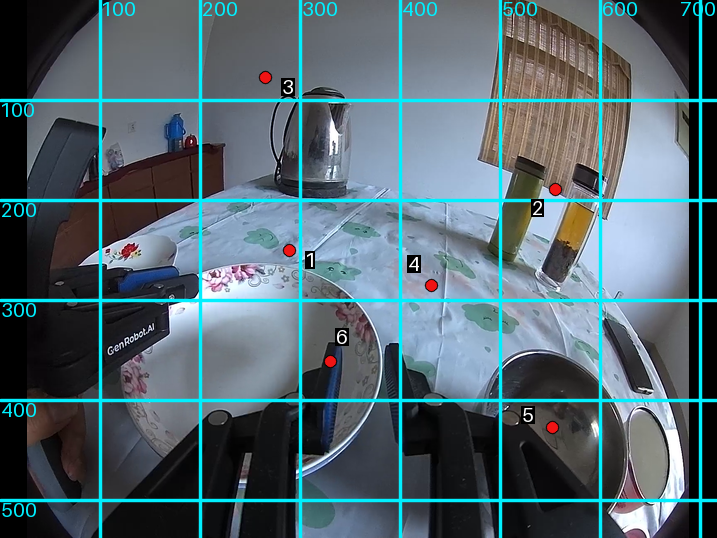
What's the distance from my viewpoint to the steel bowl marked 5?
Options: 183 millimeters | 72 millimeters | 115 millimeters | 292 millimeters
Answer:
115 millimeters
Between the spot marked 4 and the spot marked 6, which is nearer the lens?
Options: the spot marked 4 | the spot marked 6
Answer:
the spot marked 6
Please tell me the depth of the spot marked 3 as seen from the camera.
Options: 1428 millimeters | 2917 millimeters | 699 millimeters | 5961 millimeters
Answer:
1428 millimeters
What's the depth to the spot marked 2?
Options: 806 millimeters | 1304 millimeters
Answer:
1304 millimeters
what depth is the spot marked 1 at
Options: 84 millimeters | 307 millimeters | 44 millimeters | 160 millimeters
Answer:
307 millimeters
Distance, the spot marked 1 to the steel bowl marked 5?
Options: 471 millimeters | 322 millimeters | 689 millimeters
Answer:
322 millimeters
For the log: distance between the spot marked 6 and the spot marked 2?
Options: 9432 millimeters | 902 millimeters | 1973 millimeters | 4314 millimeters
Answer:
1973 millimeters
